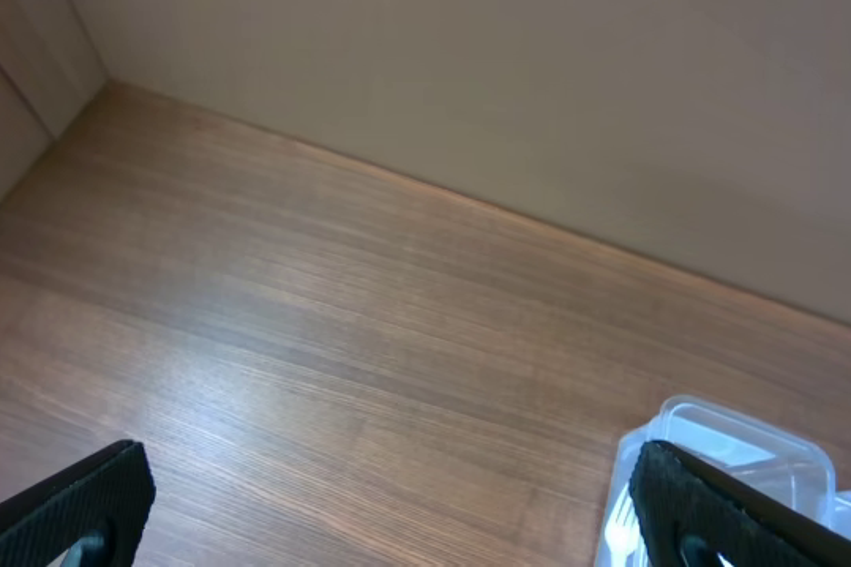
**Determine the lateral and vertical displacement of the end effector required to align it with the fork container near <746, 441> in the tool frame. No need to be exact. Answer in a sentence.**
Move the gripper 29 cm to the right and 23 cm down.

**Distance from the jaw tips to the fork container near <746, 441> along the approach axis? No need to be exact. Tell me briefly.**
Around 25 cm forward.

